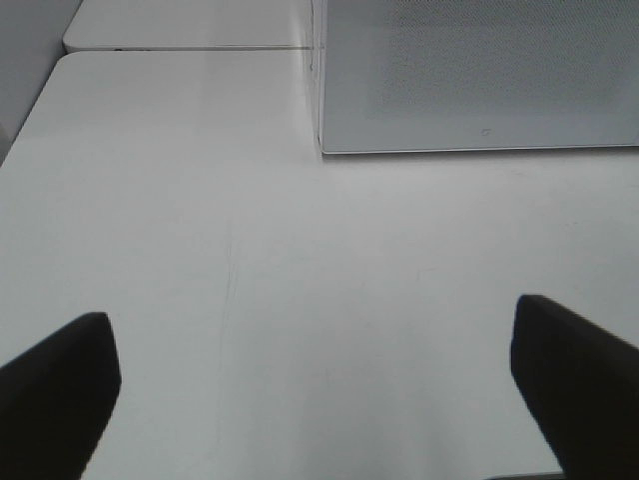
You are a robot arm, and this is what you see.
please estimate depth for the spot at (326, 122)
~532 mm

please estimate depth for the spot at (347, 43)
~461 mm

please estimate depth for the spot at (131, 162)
~576 mm

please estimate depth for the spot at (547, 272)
~470 mm

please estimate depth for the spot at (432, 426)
~372 mm

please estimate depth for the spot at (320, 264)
~476 mm

